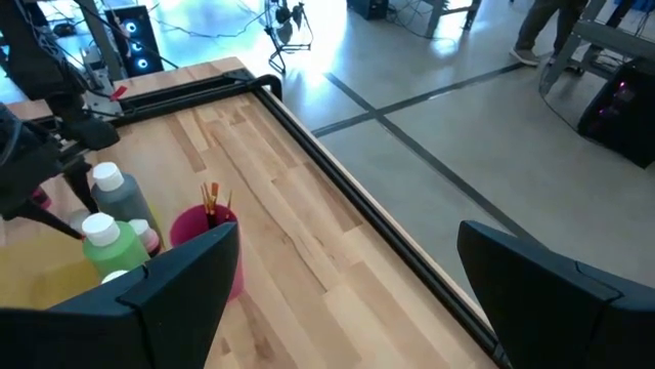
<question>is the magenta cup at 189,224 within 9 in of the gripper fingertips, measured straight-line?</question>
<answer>Nope</answer>
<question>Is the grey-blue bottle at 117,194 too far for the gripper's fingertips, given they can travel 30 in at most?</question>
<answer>Nope</answer>
